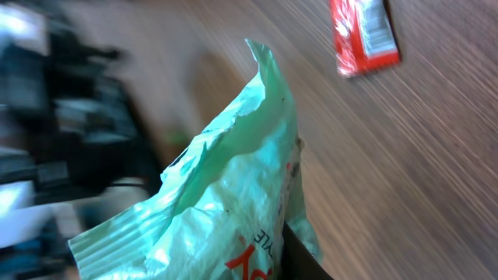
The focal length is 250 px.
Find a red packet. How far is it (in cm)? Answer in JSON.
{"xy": [363, 38], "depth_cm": 14.6}
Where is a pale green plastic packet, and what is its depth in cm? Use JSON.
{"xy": [201, 232], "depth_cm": 6.5}
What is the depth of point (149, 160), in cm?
38.0
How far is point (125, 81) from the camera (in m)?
0.437
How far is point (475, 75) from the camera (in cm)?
12.3
